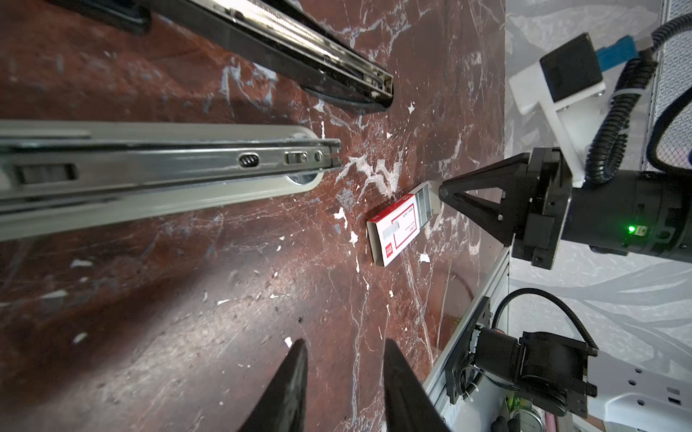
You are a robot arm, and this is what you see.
The extra depth of the spot at [304, 109] over the beige-grey stapler near [149, 175] is 74 millimeters.
The extra depth of the spot at [236, 50] over the spot at [57, 214] is 30 millimeters.
The extra depth of the spot at [444, 185] over the spot at [220, 180] is 161 millimeters.
